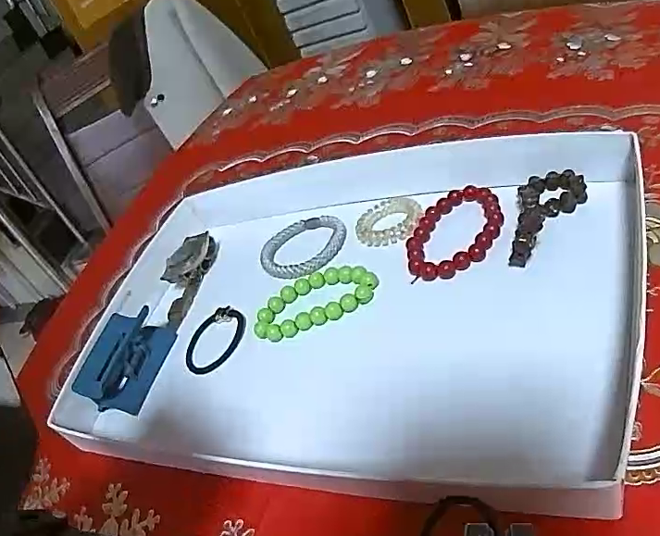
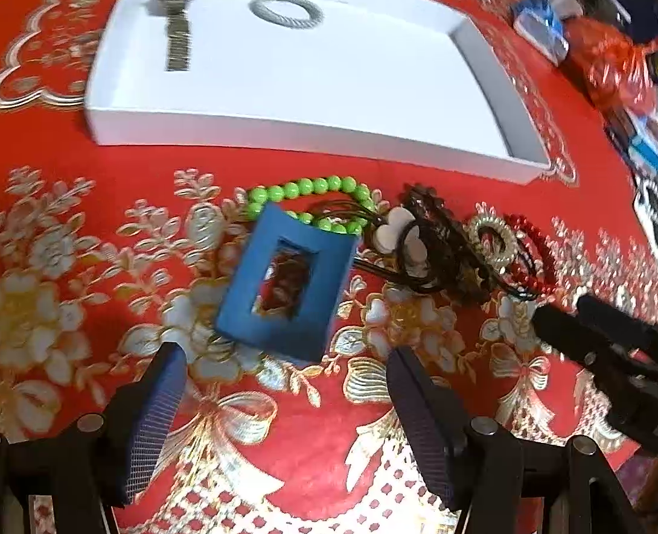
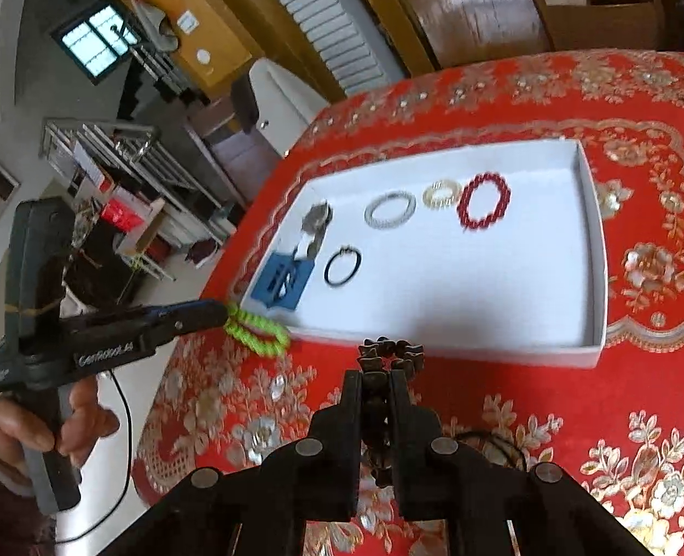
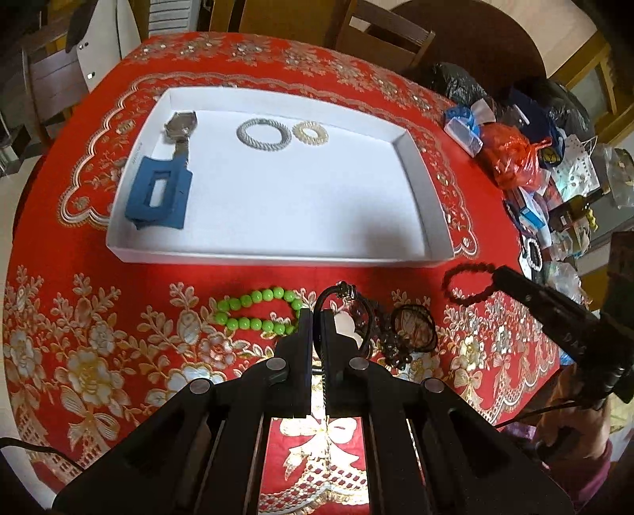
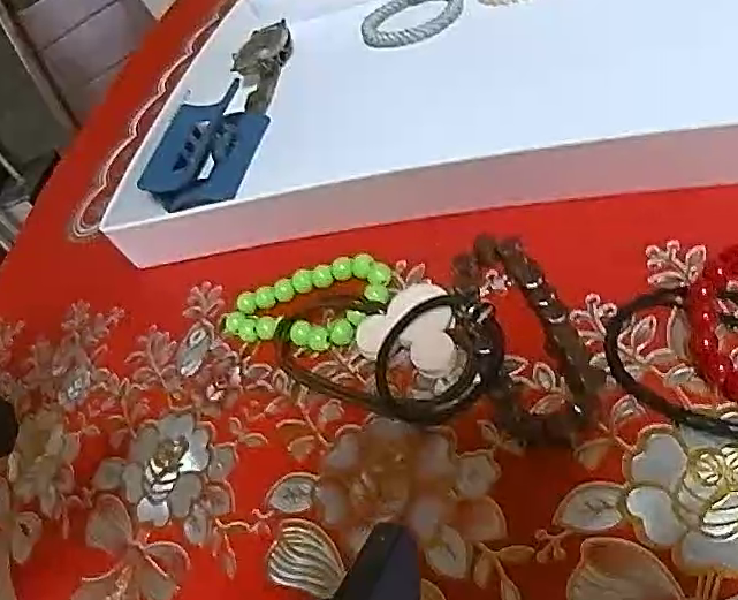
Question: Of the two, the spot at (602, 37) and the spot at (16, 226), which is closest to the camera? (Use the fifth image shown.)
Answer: the spot at (602, 37)

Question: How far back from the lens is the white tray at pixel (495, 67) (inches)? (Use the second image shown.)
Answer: 12.3 in

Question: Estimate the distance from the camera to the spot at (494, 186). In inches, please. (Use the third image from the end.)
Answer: 11.9 in

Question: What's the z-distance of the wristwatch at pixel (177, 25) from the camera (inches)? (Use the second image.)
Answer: 8.7 in

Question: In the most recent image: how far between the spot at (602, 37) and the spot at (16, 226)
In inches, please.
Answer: 93.6 in

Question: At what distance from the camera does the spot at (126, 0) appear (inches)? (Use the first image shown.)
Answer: 46.0 in

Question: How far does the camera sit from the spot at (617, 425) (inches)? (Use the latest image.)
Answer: 7.8 in

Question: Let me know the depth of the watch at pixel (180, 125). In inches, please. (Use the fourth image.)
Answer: 7.9 in

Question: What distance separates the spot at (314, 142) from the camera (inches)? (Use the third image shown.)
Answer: 24.1 in

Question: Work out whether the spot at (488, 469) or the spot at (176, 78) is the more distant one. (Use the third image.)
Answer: the spot at (176, 78)

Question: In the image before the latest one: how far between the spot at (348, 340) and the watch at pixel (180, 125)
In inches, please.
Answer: 10.0 in

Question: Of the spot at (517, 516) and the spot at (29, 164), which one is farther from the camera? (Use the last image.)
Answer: the spot at (29, 164)

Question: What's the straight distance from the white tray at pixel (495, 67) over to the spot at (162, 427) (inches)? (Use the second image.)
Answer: 15.6 in

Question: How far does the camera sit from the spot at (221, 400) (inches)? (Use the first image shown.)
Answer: 12.2 in

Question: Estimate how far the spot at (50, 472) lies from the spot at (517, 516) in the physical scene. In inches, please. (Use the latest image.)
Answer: 9.2 in

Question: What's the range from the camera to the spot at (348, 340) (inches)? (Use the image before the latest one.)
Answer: 3.9 in

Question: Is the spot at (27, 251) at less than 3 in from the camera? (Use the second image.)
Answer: nope

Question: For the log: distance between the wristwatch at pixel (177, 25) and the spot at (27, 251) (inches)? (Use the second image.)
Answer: 7.7 in

